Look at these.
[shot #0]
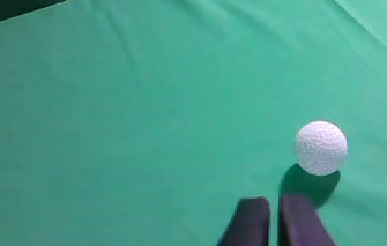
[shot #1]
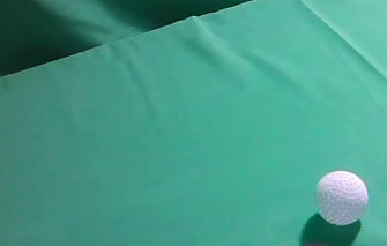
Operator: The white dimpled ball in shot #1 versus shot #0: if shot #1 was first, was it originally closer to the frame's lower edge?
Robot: yes
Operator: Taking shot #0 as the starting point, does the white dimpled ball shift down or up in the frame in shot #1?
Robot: down
